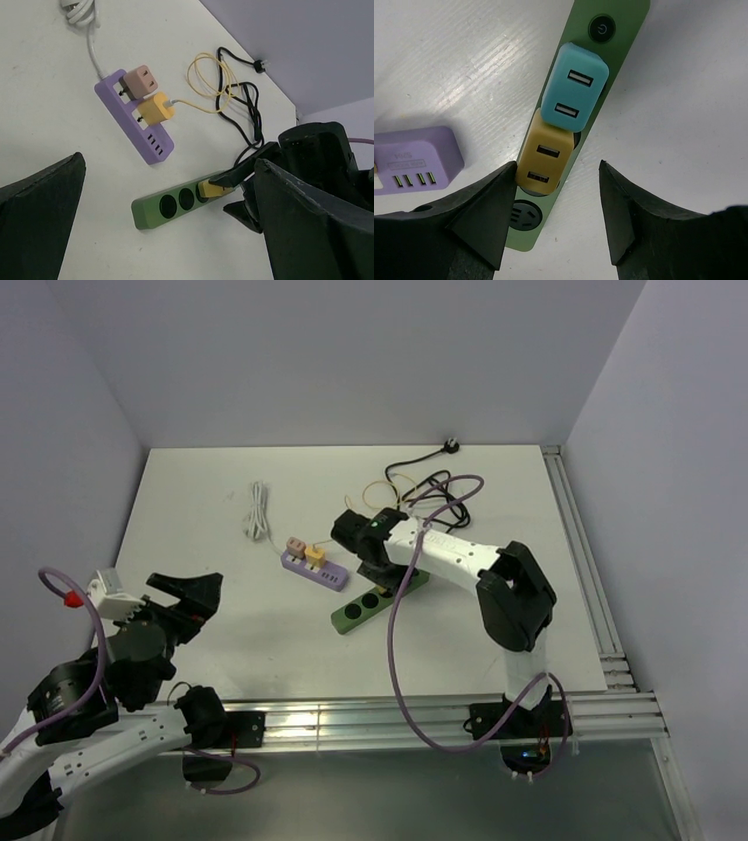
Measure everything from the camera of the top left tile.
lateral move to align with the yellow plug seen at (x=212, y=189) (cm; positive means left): -5.9
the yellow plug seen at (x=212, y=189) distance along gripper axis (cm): 17.3
